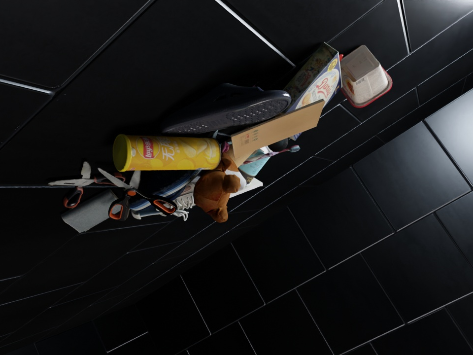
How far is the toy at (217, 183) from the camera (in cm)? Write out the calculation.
Opposite edges: (233, 145), (204, 212)
Physical size across the line of sight ≈ 17.0 cm
Size in pixels = √((233 - 204)² + (212 - 145)²) = 73 px
Focal length ≈ 450 px
Depth = focal length × physical size / size in pixels = 450 × 17.0 / 73 = 104.8 cm
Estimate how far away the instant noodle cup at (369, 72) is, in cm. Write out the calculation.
Opposite edges: (347, 54), (377, 99)
Physical size across the line of sight ≈ 13.5 cm
Size in pixels = √((377 - 347)² + (99 - 54)²) = 54 px
Depth = focal length × physical size / size in pixels = 450 × 13.5 / 54 = 112.5 cm
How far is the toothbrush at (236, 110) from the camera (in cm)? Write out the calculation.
Opposite edges: (198, 114), (266, 113)
Physical size across the line of sight ≈ 15.4 cm
Size in pixels = √((266 - 198)² + (114 - 113)²) = 68 px
Depth = focal length × physical size / size in pixels = 450 × 15.4 / 68 = 101.9 cm
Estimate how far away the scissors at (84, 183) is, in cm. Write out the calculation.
Opposite edges: (62, 204), (123, 176)
Physical size across the line of sight ≈ 14.4 cm
Size in pixels = √((123 - 62)² + (204 - 176)²) = 67 px
Depth = focal length × physical size / size in pixels = 450 × 14.4 / 67 = 96.7 cm
